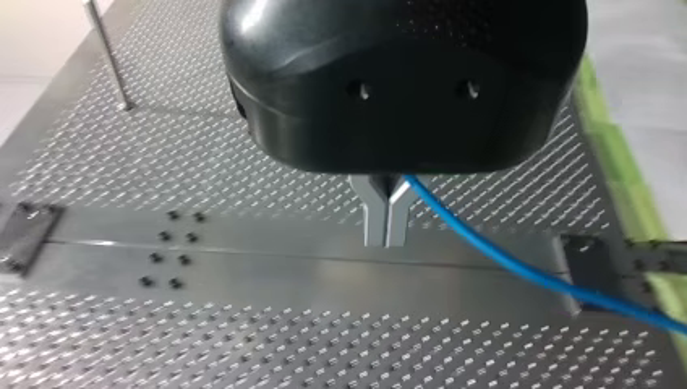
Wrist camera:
How far is the spot at (204, 282) located from the spot at (185, 211), in inches? Roughly is fine.
Roughly 4 inches.
checking depth order, the spot at (213, 334) or the spot at (185, 211) nearer the camera?
The spot at (213, 334) is the nearer one.
The spot at (624, 188) is how far from the camera, in inches? Roughly is fine.
It's about 25 inches away.
